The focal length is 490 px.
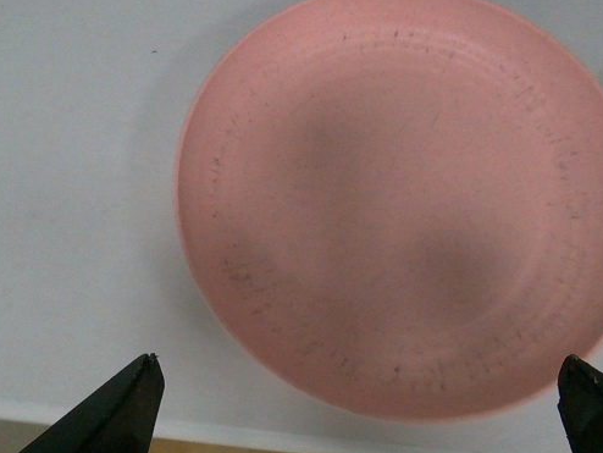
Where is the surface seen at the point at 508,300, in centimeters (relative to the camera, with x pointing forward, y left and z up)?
(24.0, -10.3, -3.7)

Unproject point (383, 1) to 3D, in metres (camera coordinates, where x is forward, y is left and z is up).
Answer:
(0.272, -0.045, 0.122)

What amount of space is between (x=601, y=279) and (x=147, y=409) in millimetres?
224

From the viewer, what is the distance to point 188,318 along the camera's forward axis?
23.6cm

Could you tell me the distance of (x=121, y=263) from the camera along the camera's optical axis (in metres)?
0.244

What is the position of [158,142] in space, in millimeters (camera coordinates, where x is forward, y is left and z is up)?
(266, 77, 45)

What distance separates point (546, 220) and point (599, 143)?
0.159 feet

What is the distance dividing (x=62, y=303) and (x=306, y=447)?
0.137 m

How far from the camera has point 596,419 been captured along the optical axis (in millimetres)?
85

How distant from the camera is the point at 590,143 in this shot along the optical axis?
0.845 feet

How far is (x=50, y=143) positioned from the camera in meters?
0.266

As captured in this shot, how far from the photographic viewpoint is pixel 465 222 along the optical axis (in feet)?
0.829

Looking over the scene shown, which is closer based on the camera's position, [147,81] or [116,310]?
[116,310]

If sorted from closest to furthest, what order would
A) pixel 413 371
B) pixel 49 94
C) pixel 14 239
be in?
pixel 413 371
pixel 14 239
pixel 49 94

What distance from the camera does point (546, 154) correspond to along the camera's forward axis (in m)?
0.266

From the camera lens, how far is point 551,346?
0.221 metres

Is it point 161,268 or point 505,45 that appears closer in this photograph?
point 161,268

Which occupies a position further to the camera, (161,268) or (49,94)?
(49,94)

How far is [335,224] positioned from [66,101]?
0.538ft

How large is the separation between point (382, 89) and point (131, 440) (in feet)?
0.774

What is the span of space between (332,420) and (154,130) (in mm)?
177

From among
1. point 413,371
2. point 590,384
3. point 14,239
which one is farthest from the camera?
point 14,239

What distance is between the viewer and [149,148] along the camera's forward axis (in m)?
0.264
